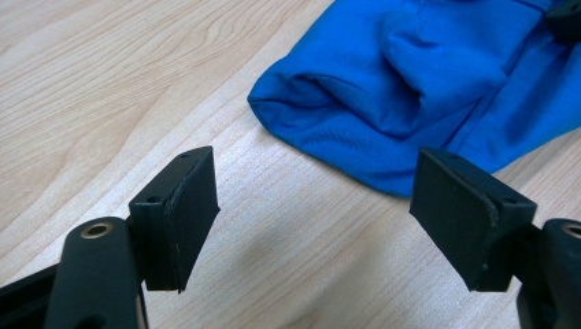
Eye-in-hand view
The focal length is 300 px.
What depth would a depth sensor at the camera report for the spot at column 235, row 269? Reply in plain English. 11.9 centimetres from the camera.
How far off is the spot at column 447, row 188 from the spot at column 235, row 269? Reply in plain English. Approximately 8.3 centimetres.
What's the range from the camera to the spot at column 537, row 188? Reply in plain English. Its depth is about 12.8 centimetres.
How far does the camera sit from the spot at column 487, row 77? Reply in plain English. Approximately 12.4 centimetres.
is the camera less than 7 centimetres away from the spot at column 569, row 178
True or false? False
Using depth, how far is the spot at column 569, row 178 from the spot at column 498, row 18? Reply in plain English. Straight line: 8.3 centimetres.
